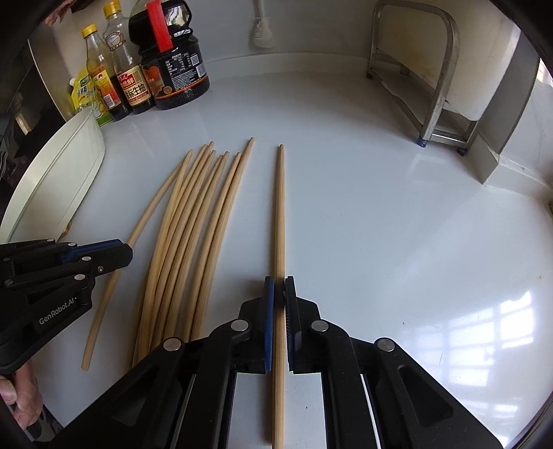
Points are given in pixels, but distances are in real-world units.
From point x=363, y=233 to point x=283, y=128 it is 14 centimetres.
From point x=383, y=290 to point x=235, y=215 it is 12 centimetres.
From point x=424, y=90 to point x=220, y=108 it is 32 centimetres.
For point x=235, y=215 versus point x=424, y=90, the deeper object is point x=424, y=90.
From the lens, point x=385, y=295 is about 12 centimetres away.
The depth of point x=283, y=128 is 20 centimetres.
